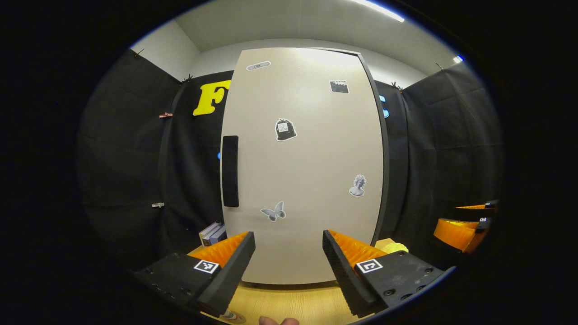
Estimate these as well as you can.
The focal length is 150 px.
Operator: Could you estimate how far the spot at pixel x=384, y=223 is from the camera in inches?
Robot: 32.7 in.
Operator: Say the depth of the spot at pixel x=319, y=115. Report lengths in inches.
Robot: 11.5 in.
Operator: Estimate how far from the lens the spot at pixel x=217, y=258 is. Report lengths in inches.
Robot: 3.1 in.
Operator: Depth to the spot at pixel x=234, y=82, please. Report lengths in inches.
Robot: 12.3 in.
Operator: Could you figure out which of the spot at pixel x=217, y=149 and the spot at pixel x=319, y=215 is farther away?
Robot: The spot at pixel x=217, y=149.
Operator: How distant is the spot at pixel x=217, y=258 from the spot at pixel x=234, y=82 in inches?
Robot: 16.5 in.
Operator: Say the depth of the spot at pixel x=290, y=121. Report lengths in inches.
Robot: 11.7 in.
